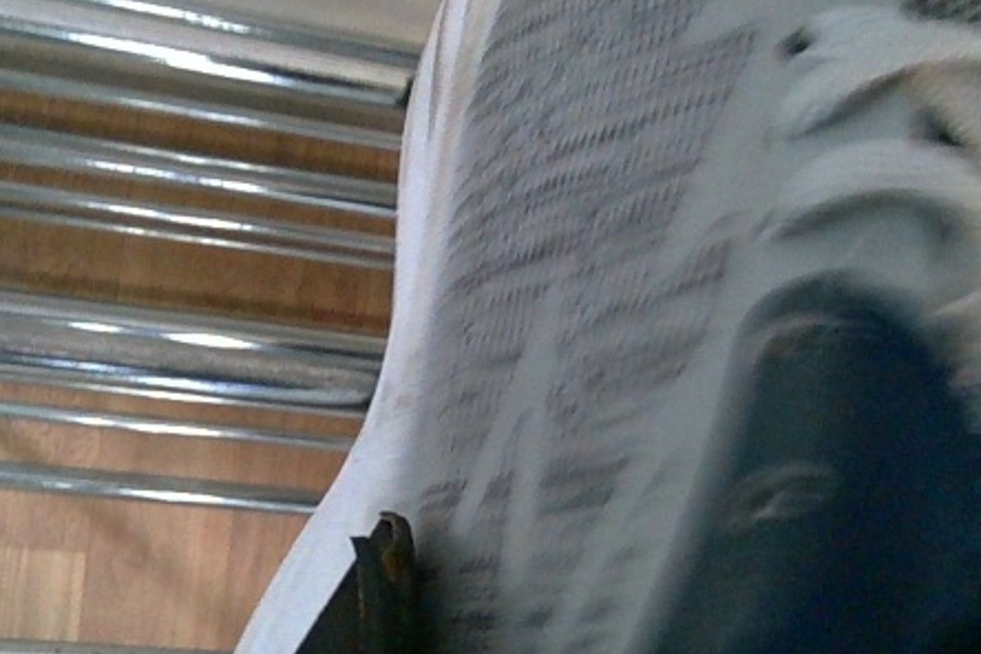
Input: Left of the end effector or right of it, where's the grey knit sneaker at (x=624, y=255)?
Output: right
